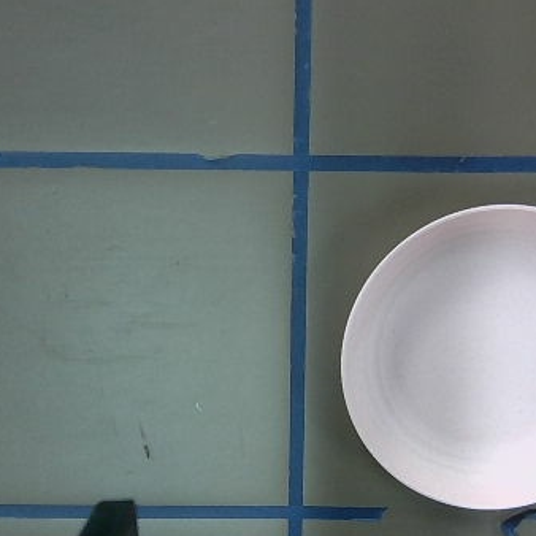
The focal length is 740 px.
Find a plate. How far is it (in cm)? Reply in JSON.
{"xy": [500, 343], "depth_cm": 48.6}
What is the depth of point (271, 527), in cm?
51.9
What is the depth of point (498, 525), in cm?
52.0
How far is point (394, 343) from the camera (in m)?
0.482
